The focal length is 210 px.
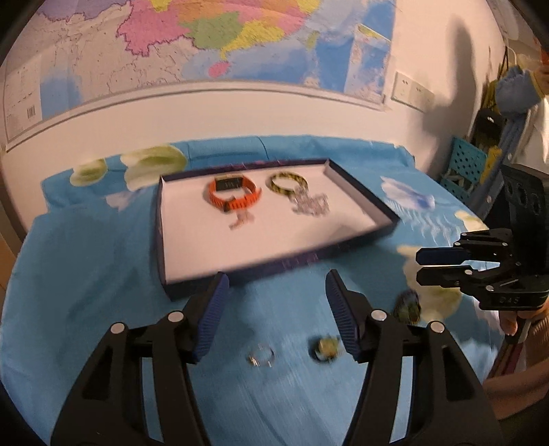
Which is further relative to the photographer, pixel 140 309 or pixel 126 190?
pixel 126 190

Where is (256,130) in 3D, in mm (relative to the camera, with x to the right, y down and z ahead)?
(-37, -175, 383)

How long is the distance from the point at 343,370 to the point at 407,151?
0.710m

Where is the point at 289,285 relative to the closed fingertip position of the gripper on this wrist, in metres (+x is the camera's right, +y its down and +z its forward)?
(0.013, 0.028, 0.068)

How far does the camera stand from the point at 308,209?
0.294 m

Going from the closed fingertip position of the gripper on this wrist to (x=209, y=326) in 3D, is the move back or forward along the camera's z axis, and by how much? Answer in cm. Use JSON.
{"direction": "back", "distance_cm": 5.0}

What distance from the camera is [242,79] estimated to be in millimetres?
308

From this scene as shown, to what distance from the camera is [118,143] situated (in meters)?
0.278

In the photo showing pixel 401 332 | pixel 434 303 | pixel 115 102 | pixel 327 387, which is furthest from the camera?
pixel 115 102

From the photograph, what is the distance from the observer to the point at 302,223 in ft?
0.882

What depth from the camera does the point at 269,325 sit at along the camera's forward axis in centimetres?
16.3

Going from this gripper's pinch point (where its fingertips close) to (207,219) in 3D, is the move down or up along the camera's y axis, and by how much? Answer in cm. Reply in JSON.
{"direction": "up", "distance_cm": 3.7}

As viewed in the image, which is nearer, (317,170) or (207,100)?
(207,100)

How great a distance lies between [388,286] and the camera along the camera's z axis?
8.07 inches

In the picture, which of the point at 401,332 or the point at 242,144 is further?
the point at 242,144

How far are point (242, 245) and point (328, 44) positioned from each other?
416mm

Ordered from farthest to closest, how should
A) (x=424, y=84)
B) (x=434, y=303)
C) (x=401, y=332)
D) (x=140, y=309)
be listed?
(x=424, y=84) > (x=434, y=303) > (x=140, y=309) > (x=401, y=332)

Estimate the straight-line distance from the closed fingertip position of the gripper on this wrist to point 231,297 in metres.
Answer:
0.072

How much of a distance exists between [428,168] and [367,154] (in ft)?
1.637

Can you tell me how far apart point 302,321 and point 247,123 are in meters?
0.345

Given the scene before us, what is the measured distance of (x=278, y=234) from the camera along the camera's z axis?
0.248m

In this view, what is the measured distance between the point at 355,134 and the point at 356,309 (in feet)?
1.669

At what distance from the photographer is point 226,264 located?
206 millimetres

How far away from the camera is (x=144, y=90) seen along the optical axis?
0.247m

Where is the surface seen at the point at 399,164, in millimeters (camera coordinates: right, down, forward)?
(372, -171, 543)

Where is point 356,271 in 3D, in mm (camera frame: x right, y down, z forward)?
(90, 56, 219)

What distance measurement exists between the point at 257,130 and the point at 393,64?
417 millimetres
